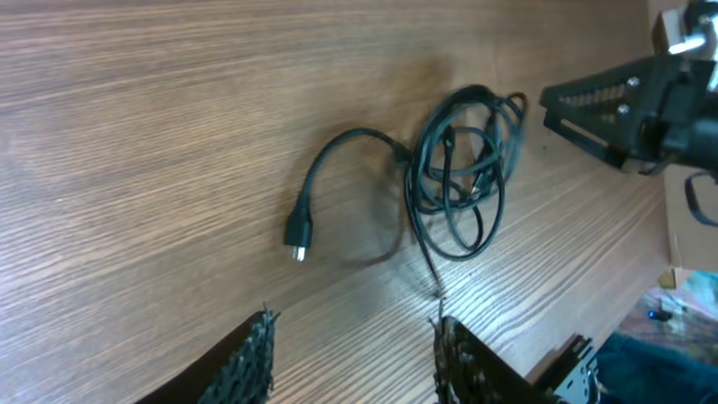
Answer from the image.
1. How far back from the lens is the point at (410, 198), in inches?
13.7 in
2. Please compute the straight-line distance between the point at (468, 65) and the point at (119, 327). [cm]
39.4 cm
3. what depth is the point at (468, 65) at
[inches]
15.7 in
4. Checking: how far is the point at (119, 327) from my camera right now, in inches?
9.0 in
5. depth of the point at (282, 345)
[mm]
288 mm
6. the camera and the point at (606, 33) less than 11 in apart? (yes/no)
No
